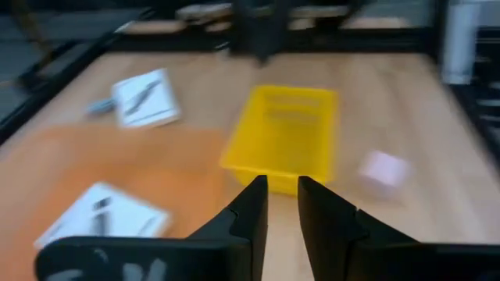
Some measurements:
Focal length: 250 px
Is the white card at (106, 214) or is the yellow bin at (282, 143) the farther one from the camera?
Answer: yellow bin
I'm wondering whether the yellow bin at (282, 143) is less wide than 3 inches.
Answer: no
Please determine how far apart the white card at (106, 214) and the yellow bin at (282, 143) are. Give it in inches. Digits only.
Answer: 9.3
